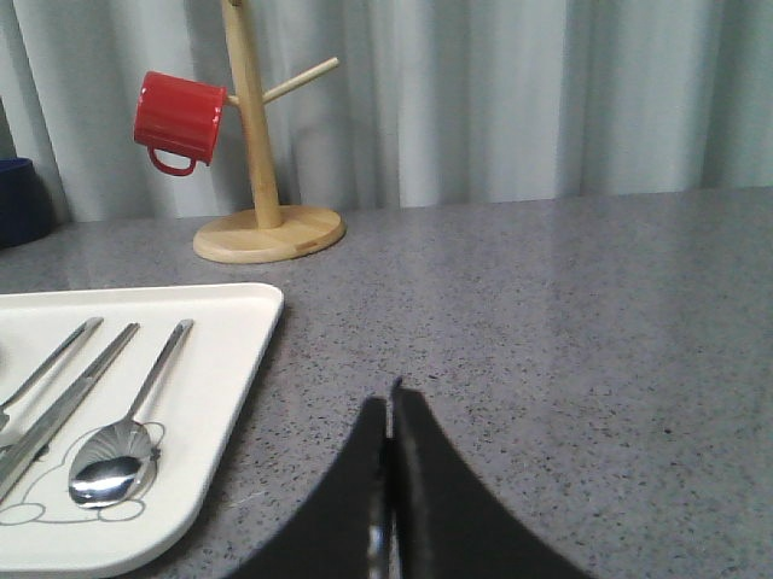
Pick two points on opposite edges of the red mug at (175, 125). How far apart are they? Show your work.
Actual size ≈ 6.8 cm
Endpoints: (135, 117), (216, 135)
Size in the image = sqrt((216 - 135)^2 + (135 - 117)^2) = 83 px
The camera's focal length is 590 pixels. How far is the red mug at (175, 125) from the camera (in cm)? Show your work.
Distance from the camera = focal length * actual size / size in the image = 590 * 6.8 / 83 = 48.3 cm
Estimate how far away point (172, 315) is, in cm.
45.1
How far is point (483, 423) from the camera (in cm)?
31.0
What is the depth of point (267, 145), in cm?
57.2
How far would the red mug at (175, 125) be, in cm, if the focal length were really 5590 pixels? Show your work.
Distance from the camera = focal length * actual size / size in the image = 5590 * 6.8 / 83 = 458.0 cm
